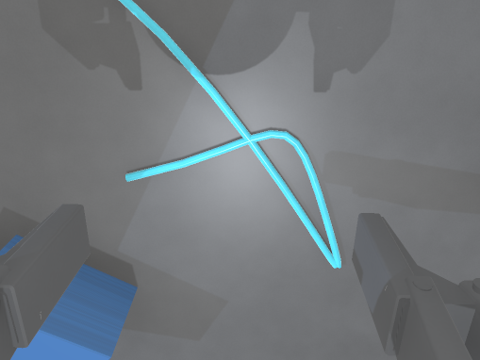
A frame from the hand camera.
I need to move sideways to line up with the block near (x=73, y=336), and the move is 9 cm left.
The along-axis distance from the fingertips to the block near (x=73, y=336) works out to 4 cm.
